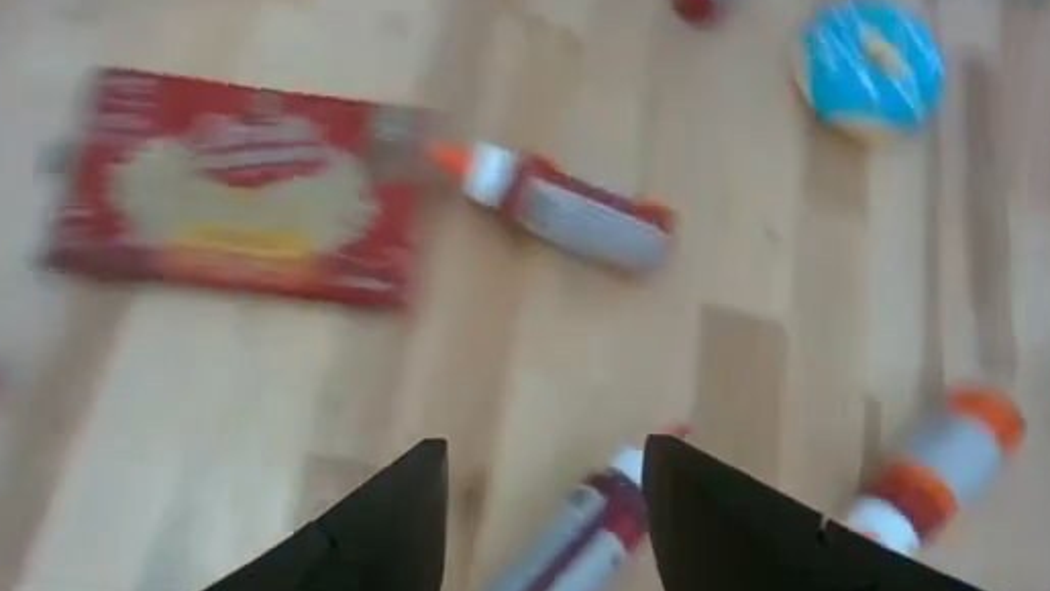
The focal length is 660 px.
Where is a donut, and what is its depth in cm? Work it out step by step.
Location: (871, 68)
Endpoints: (803, 33), (938, 101)
Size in pixels = √((938 - 803)² + (101 - 33)²) = 151 px
Actual size ≈ 8.4 cm
Depth = focal length × actual size / size in pixels = 660 × 8.4 / 151 = 36.7 cm
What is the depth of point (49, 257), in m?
0.284
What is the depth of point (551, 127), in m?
0.354
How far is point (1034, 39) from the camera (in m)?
0.423
